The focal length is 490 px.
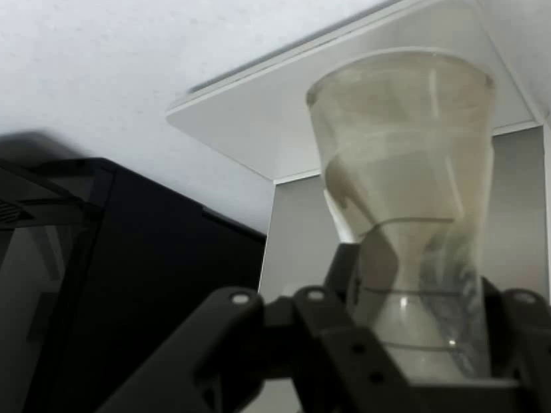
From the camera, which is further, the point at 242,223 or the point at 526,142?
the point at 242,223

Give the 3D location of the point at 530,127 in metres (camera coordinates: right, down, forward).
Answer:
(0.128, -0.040, 0.239)

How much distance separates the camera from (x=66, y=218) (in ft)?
1.350

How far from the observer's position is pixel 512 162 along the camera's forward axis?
238 millimetres

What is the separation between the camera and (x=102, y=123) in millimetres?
360

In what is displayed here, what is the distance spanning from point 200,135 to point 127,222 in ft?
0.507

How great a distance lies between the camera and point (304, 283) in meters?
0.305

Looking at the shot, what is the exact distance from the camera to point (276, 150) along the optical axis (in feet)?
1.012

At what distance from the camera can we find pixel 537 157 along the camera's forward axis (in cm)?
23.0

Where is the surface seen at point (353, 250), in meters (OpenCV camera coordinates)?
(0.025, 0.014, 0.155)

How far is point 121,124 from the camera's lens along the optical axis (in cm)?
35.7

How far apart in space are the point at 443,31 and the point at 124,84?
195 millimetres

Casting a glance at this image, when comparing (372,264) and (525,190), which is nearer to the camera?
(372,264)

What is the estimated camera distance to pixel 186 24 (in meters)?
0.246

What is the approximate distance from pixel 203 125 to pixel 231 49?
51 mm

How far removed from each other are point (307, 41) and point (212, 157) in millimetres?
161

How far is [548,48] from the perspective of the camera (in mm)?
218

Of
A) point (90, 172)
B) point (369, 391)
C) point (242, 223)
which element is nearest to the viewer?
point (369, 391)

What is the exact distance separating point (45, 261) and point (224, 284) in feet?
0.545

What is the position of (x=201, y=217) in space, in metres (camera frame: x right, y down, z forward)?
(-0.072, 0.011, 0.487)

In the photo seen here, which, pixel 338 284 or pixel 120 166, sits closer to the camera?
pixel 338 284

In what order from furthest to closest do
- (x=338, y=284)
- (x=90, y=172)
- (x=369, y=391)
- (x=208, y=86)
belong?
(x=90, y=172), (x=208, y=86), (x=338, y=284), (x=369, y=391)

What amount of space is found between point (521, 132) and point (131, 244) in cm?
31.4
